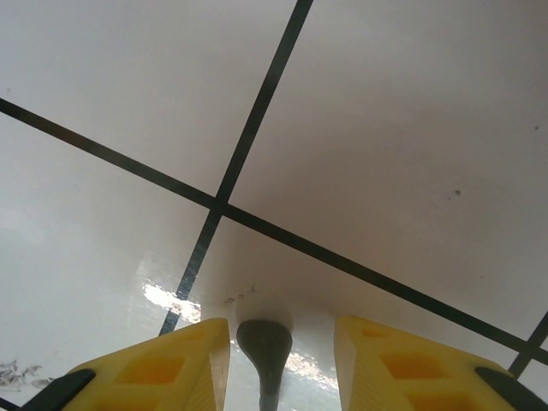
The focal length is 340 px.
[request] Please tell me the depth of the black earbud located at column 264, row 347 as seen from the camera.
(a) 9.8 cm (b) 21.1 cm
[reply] (a)
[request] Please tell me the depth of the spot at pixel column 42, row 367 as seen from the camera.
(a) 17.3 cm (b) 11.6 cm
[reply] (b)
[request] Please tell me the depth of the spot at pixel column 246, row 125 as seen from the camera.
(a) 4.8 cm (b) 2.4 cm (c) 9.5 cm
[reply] (c)
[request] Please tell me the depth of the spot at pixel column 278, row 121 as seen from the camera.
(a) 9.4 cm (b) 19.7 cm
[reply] (a)
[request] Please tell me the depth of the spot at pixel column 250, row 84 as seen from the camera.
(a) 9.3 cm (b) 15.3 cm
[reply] (a)
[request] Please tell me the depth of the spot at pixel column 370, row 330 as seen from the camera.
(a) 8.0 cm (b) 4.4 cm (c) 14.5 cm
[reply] (a)
